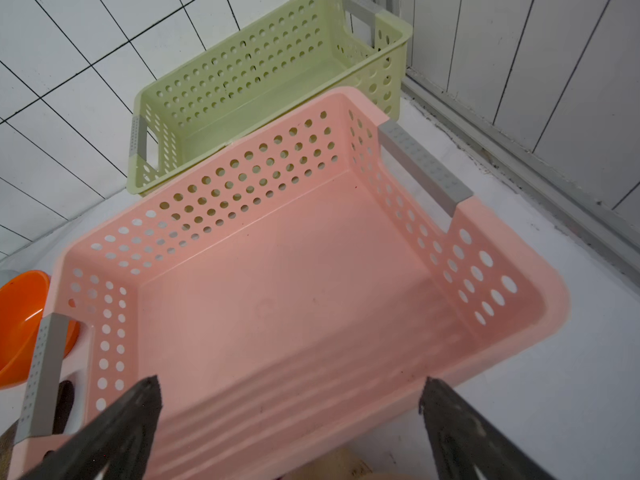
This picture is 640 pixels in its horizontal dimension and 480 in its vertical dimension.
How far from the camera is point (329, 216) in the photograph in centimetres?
26.6

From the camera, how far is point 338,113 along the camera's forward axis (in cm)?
24.2

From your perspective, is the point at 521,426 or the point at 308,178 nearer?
the point at 521,426

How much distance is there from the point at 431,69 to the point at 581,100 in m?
0.189

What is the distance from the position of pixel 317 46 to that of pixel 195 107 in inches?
7.83

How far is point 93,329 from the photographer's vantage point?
0.209m

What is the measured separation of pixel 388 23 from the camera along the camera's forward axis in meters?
0.258

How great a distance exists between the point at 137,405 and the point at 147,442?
15mm

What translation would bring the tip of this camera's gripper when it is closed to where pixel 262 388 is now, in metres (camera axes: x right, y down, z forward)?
(-0.035, 0.055, 0.106)

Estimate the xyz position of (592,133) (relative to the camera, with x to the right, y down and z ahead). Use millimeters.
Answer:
(217, -80, 242)

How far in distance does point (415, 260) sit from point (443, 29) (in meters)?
0.275

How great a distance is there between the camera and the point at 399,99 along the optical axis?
29.2 cm

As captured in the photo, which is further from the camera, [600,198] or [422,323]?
[600,198]

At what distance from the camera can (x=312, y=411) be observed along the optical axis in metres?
0.187

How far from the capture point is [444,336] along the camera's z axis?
0.633 ft

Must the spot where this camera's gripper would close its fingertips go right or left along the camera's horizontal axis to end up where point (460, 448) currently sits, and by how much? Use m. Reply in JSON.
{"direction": "right", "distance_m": 0.050}

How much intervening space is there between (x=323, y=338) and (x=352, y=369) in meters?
0.030

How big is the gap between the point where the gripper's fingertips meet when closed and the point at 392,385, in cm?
11.4

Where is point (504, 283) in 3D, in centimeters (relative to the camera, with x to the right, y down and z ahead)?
(8.8, 2.0, 14.1)

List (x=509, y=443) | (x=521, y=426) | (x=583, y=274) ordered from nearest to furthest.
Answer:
1. (x=509, y=443)
2. (x=521, y=426)
3. (x=583, y=274)

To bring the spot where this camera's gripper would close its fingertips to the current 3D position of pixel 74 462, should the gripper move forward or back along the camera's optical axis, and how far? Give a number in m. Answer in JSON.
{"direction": "back", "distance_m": 0.041}

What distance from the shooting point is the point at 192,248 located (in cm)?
27.4

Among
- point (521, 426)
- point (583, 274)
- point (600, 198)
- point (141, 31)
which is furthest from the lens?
point (141, 31)

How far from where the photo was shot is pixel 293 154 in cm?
25.4

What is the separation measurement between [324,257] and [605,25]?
0.248m

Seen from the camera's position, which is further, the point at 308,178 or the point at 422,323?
the point at 308,178

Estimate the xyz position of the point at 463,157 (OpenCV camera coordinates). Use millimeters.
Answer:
(131, -72, 266)
